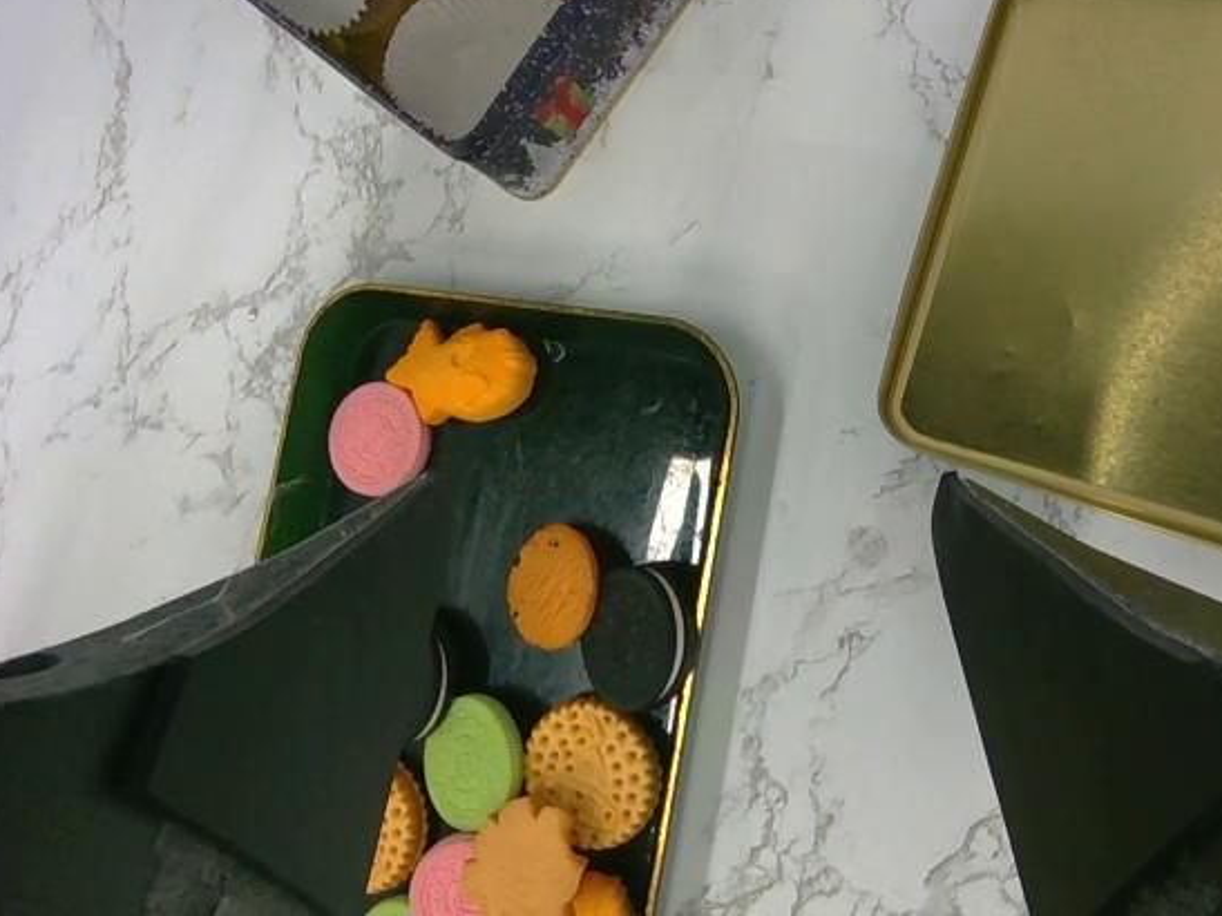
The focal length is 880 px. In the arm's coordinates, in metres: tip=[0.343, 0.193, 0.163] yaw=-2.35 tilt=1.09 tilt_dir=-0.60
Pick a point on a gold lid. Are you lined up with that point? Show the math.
Gold lid: pixel (1171, 224)
Going straight down, the gripper lands at: (838, 526)
Offset right in the image ≈ 0.107 m
Offset up in the image ≈ 0.088 m
Image right, in the arm's axes = (cos(yaw), sin(yaw)) = (cos(-2.35), sin(-2.35)) = (-0.703, -0.711)
Image up, in the arm's axes = (-sin(yaw), cos(yaw)) = (0.711, -0.703)
Move = offset right * image right + offset up * image up = 0.107 * (-0.703, -0.711) + 0.088 * (0.711, -0.703) = (-0.013, -0.138) m
New position = tip + move = (0.343, 0.193) + (-0.013, -0.138) = (0.330, 0.055) m
Length of the move = sqrt((-0.013)^2 + (-0.138)^2) = 0.139 m
Lined up (within 0.02 m)? 0.139 >= 0.02, so no
